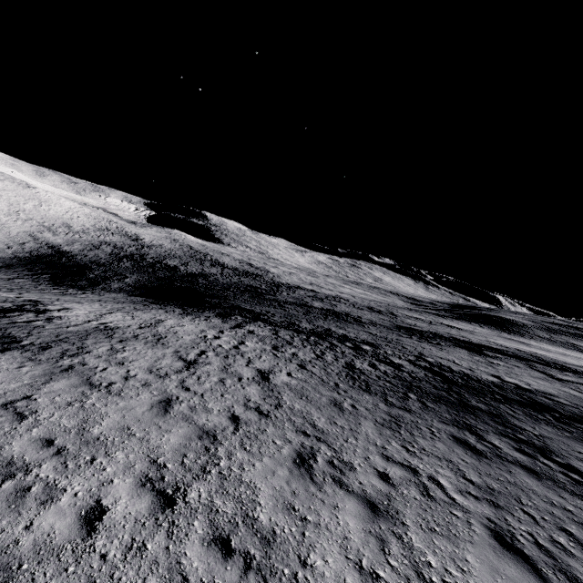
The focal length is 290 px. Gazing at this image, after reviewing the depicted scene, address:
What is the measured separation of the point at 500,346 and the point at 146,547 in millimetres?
37660

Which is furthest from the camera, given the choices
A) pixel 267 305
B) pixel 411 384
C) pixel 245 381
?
pixel 267 305

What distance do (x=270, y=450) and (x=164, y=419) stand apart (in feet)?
9.33

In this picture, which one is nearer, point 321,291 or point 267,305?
point 267,305

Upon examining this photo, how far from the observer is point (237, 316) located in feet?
96.9

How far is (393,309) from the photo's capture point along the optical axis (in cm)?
6400

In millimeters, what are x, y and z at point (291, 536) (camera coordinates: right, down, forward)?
(-7, 4000, 4750)

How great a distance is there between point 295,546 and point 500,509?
5.04 meters

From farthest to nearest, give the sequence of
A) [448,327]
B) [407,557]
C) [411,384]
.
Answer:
[448,327], [411,384], [407,557]

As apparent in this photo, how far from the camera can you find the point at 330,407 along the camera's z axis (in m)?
10.4

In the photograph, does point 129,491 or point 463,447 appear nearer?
point 129,491

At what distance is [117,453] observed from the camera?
231 inches

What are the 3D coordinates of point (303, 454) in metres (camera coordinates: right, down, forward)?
(0.30, 4.02, 7.21)

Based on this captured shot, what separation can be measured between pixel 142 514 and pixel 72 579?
1138 millimetres

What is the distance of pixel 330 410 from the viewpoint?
10.2 meters

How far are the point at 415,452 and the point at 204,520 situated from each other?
622cm

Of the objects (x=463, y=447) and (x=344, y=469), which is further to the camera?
(x=463, y=447)

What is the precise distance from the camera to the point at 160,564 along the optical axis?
3.91 metres

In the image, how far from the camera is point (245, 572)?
4027 mm

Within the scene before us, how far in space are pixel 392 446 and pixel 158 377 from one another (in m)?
7.88

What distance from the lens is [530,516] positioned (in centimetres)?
642

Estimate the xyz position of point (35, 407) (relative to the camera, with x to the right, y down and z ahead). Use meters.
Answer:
(-6.05, 2.74, 6.88)

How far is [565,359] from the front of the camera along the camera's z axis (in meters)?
30.2
